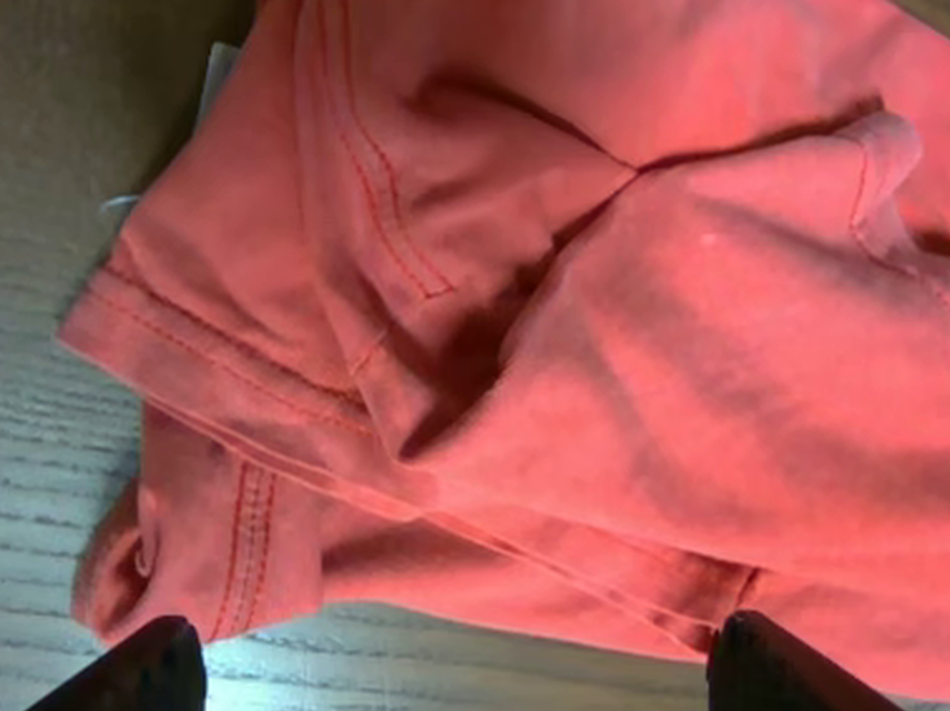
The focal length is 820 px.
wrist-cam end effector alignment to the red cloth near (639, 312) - 4.2 cm right and 0.1 cm up
